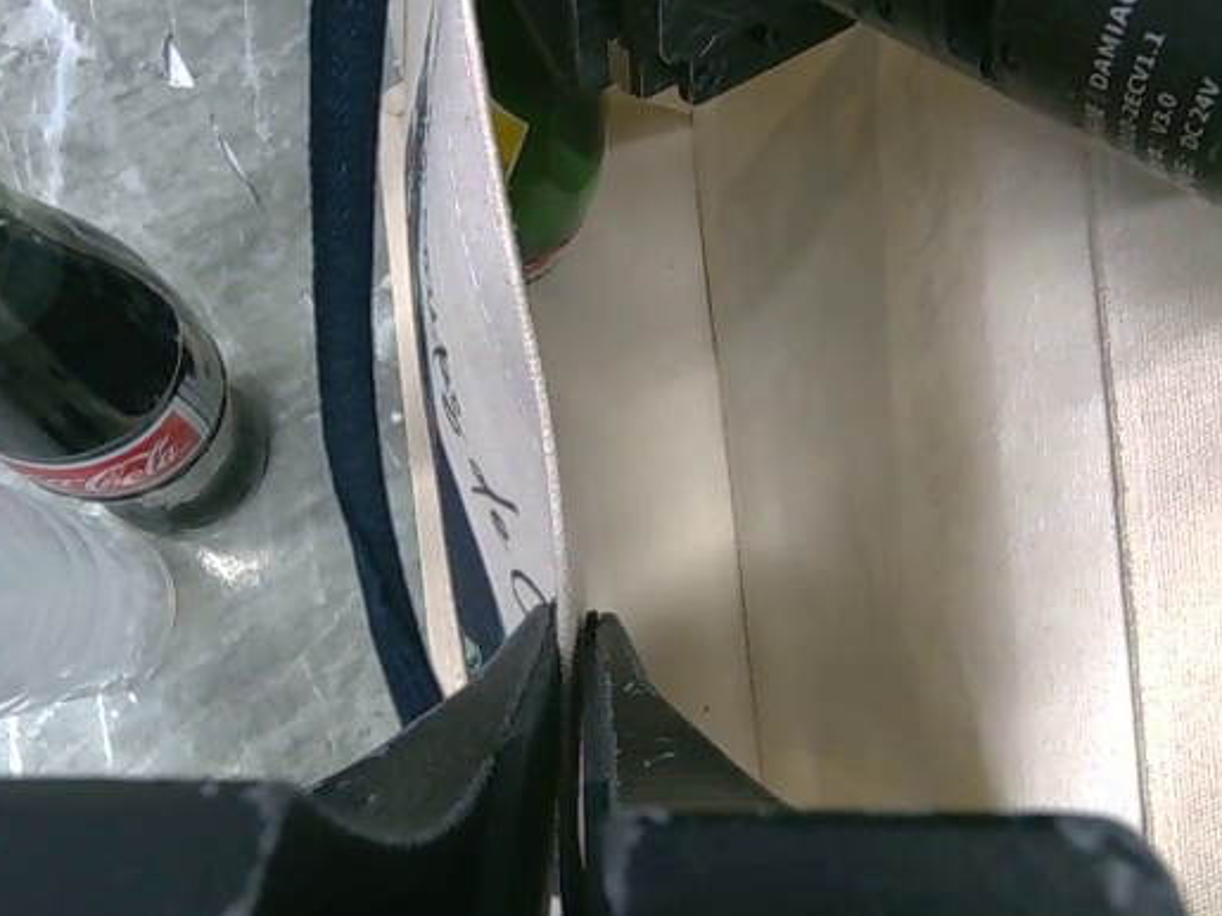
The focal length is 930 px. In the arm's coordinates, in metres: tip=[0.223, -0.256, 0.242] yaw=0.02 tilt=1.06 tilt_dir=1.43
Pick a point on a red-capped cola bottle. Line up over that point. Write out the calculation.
Red-capped cola bottle: at (65, 359)
Where the gripper would land: (445, 649)
Error right in the picture ≈ -0.094 m
Error up in the picture ≈ 0.053 m
Picture right, in the arm's axes = (cos(yaw), sin(yaw)) = (cos(0.02), sin(0.02)) = (1.000, 0.020)
Picture up, in the arm's axes = (-sin(yaw), cos(yaw)) = (-0.020, 1.000)
Move = error right · picture right + error up · picture up = -0.094 · (1.000, 0.020) + 0.053 · (-0.020, 1.000) = (-0.095, 0.051) m
Target = tip + move = (0.223, -0.256) + (-0.095, 0.051) = (0.128, -0.205) m
Length of the move = √((-0.095)² + 0.051²) = 0.108 m
Lined up before moving (within 0.02 m)? 0.108 ≥ 0.02, so no
